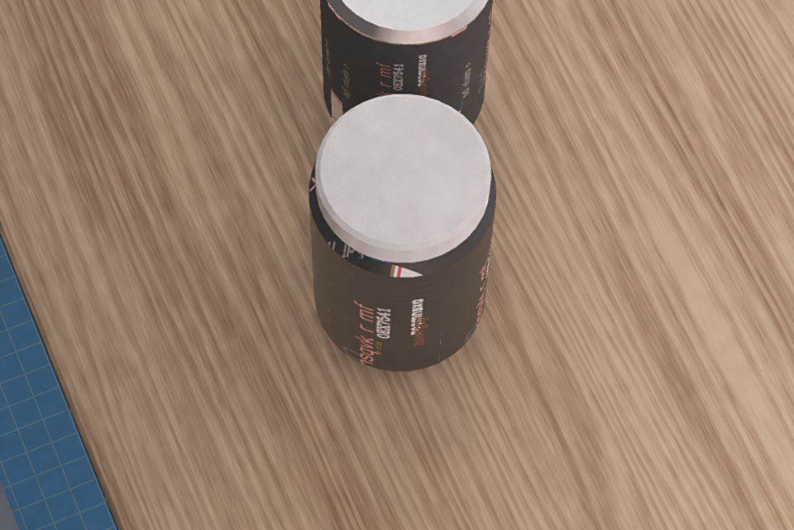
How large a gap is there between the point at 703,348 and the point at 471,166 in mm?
165

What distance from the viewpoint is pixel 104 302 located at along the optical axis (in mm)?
1005

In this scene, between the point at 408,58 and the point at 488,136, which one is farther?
the point at 488,136

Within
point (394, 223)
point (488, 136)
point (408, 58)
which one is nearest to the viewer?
point (394, 223)

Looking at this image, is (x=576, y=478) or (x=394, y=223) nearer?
(x=394, y=223)

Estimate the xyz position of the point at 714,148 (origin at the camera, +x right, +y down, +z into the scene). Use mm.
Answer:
(145, -53, 1041)

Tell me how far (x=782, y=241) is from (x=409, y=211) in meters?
0.214

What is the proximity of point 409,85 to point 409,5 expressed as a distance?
0.042 meters

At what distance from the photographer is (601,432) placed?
0.982 metres

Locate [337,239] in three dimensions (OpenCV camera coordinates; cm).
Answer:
(-2.4, -1.0, 90.2)

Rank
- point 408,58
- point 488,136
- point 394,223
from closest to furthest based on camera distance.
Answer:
point 394,223 < point 408,58 < point 488,136

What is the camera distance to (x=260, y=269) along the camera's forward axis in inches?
39.88

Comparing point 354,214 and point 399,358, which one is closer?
point 354,214

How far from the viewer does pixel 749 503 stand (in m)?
0.969

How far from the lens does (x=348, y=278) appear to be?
916 millimetres

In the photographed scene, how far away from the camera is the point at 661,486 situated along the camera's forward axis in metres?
0.972

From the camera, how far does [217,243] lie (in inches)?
40.08

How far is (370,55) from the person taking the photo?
955mm

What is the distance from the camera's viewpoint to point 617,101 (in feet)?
3.448

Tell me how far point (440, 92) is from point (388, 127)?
8.5 cm

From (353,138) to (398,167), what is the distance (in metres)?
0.022

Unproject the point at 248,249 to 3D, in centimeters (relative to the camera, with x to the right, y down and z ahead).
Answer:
(-6.6, -0.7, 101.7)

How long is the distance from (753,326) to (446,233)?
0.186 m
